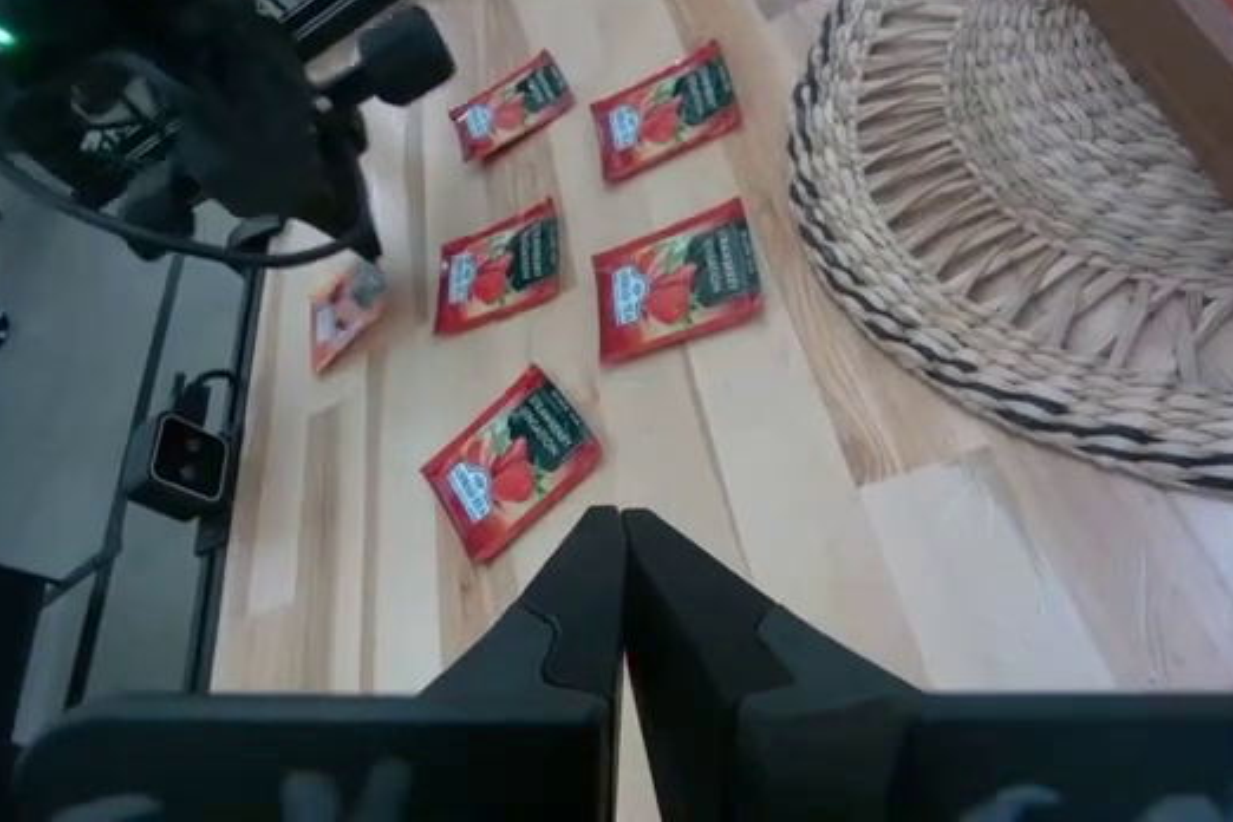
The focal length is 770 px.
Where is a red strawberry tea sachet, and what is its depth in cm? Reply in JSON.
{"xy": [672, 112], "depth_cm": 39.5}
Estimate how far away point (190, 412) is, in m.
0.448
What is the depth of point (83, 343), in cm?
272.5
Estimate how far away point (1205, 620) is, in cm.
20.0
